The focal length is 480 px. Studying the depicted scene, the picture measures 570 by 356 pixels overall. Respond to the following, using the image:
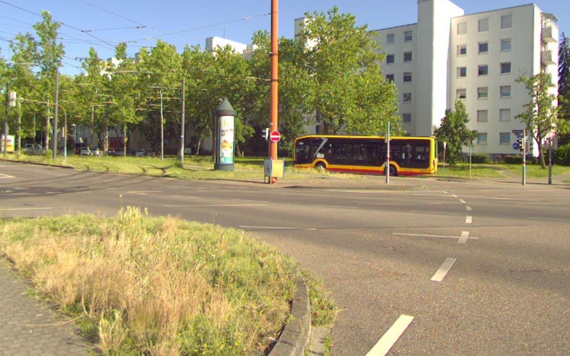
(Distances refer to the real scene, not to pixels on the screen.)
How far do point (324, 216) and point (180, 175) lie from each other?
58.2 ft

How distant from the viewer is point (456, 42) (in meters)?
63.4

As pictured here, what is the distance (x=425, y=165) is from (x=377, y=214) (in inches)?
1152

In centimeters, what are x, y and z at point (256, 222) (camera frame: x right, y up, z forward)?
(-55, -81, 930)

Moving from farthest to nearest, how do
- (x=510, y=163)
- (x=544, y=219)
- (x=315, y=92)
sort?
(x=510, y=163) > (x=315, y=92) > (x=544, y=219)

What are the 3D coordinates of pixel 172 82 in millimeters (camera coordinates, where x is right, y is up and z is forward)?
(-14117, 11432, 58751)

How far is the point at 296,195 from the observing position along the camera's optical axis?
1572 centimetres

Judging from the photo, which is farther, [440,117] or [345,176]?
[440,117]

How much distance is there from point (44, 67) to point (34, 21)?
422 cm

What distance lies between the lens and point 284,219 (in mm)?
9784

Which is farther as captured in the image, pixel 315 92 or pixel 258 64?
pixel 258 64

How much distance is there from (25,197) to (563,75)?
8146 centimetres

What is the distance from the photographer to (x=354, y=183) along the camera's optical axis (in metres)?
23.8

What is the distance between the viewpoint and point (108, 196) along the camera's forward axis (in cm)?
1420

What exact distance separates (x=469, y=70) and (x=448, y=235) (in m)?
59.4

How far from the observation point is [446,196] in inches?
660

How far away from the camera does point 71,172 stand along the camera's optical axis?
2797cm

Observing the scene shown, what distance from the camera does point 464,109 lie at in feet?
170

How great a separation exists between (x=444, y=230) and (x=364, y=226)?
1425 millimetres

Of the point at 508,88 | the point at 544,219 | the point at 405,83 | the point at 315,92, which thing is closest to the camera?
the point at 544,219

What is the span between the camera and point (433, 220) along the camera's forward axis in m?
10.5

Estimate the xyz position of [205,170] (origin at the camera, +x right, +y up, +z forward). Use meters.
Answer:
(-5.22, 0.49, 31.24)

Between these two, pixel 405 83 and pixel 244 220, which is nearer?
pixel 244 220
